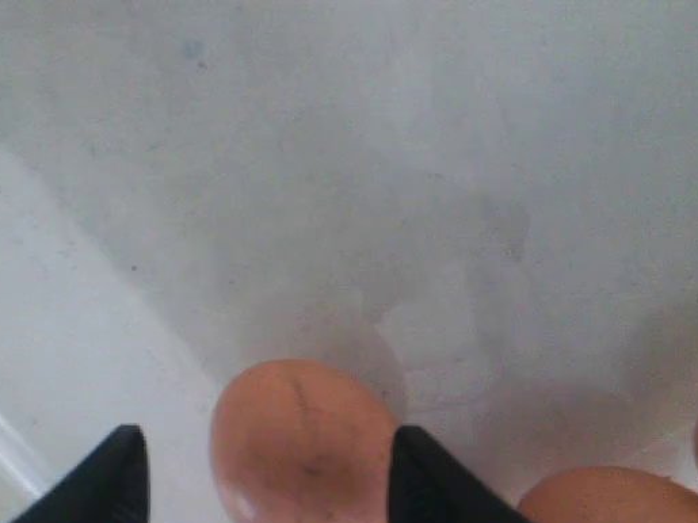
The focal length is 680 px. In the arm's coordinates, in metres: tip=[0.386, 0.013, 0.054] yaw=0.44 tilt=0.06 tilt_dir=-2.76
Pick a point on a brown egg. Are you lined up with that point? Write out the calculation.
Brown egg: pixel (301, 432)
Spot straight below the gripper: (276, 418)
Error right in the image: about 0.005 m
Error up in the image: about -0.002 m
Image right, in the arm's axes = (cos(yaw), sin(yaw)) = (cos(0.44), sin(0.44)) = (0.905, 0.426)
Image up, in the arm's axes = (-sin(yaw), cos(yaw)) = (-0.426, 0.905)
Move = error right * image right + error up * image up = 0.005 * (0.905, 0.426) + (-0.002) * (-0.426, 0.905) = (0.005, 0.000) m
New position = tip + move = (0.386, 0.013) + (0.005, 0.000) = (0.391, 0.013) m
Length of the move = sqrt(0.005^2 + 0.000^2) = 0.005 m
Lined up (within 0.02 m)? 0.005 < 0.02, so yes
